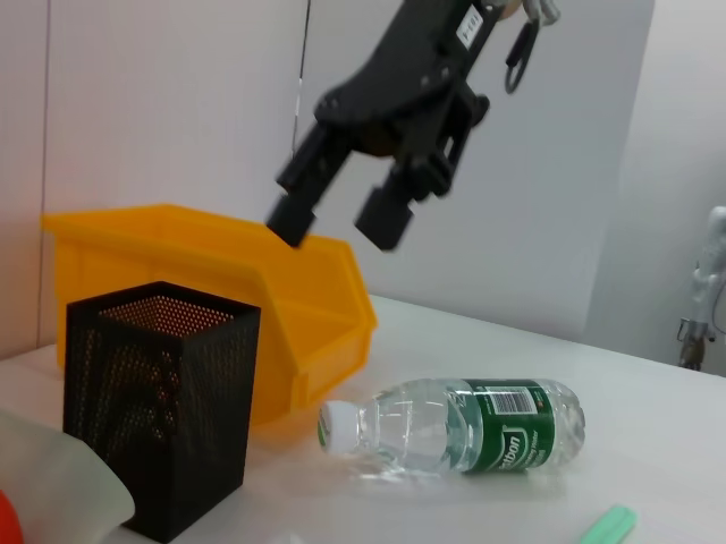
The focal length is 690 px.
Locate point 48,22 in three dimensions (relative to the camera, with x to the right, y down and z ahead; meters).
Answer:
(-0.227, -0.187, 0.516)

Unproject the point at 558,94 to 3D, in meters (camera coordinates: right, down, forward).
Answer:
(0.231, -0.205, 0.791)

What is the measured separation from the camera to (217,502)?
38.8 centimetres

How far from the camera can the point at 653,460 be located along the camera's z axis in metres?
0.525

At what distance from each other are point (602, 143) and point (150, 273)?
0.545 m

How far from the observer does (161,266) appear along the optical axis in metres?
0.464

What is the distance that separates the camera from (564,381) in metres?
0.671

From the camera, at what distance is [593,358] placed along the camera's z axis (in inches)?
29.69

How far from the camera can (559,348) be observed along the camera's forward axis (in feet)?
2.543

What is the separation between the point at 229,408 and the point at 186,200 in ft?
1.298

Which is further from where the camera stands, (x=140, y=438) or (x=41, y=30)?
(x=41, y=30)

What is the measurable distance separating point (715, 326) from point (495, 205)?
5.759 ft

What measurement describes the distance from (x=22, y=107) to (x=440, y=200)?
49.2 centimetres

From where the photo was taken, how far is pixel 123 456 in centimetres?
34.9

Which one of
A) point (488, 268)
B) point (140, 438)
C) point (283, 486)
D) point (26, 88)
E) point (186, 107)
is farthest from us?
point (488, 268)

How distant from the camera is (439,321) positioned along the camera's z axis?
81.9 cm

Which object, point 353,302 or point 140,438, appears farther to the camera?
point 353,302

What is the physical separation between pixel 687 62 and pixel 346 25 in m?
1.826

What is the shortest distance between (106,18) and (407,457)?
422 mm

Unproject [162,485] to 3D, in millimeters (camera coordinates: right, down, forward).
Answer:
(-95, 104, 344)

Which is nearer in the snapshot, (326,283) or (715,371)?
(326,283)

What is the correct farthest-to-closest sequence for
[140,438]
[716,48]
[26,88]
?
[716,48], [26,88], [140,438]

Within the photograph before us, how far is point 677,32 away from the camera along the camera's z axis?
2.267 meters
